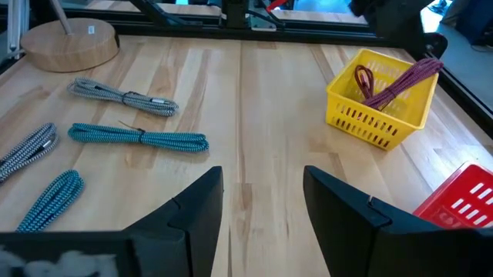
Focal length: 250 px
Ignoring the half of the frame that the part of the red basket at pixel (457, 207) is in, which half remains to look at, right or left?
Left.
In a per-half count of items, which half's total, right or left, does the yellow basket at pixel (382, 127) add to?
Right.
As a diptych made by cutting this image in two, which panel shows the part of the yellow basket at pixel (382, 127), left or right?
Right.
